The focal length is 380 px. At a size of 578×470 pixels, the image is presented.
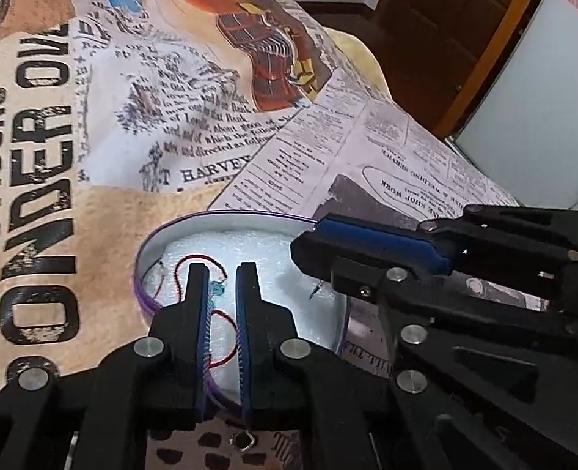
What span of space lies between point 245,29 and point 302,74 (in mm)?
116

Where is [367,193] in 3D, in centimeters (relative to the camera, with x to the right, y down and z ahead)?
(5.4, -2.7, 25.3)

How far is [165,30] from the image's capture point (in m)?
0.370

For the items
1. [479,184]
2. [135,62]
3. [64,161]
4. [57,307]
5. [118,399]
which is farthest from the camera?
[479,184]

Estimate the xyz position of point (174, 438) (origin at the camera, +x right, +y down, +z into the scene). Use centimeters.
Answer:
(-4.4, 8.9, 14.0)

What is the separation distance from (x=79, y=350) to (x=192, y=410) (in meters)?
0.107

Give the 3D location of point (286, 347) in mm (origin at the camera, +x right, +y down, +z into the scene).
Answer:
(0, 26, 85)

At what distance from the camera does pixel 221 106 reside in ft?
0.869

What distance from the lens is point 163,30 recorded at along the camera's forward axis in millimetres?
369

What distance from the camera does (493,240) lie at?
0.437 ft

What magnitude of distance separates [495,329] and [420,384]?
0.114ft

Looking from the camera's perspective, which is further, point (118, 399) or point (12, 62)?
point (12, 62)

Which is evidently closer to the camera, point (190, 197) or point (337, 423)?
point (337, 423)

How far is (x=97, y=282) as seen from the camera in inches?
6.48

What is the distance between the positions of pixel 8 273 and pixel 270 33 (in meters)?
0.376

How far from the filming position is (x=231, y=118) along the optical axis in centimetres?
27.2

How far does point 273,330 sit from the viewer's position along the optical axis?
3.70 inches

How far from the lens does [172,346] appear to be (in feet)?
0.276

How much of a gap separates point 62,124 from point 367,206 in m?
0.205

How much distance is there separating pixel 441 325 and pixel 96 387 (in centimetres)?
9.0

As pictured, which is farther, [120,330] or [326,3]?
[326,3]

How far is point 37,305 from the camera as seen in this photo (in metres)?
0.139

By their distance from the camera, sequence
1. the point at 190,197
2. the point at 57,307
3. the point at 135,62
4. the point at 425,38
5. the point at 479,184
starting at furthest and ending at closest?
the point at 425,38 > the point at 479,184 > the point at 135,62 > the point at 190,197 > the point at 57,307
